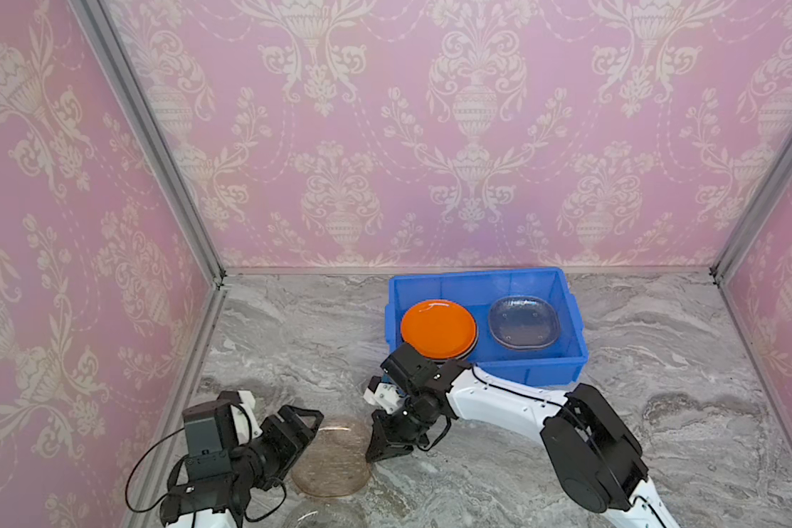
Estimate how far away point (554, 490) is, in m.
0.905
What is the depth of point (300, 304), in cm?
117.8
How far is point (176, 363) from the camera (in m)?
1.122
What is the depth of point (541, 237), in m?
1.200
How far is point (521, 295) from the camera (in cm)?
115.3
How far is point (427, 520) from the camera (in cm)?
87.6
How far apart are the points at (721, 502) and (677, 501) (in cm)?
7.2
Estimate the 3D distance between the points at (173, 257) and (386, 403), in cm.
55.5
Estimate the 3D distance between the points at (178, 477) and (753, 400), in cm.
99.5
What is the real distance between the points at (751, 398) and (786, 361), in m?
0.118
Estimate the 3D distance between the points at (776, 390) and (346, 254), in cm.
97.2
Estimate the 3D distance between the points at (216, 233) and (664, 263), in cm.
105.3
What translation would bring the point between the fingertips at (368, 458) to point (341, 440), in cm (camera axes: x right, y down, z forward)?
-5.5, -2.5, 3.5
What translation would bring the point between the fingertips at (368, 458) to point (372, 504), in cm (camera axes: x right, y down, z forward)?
1.2, 6.5, -4.4
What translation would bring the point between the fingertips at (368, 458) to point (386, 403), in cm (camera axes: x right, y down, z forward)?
2.2, -8.5, 7.7
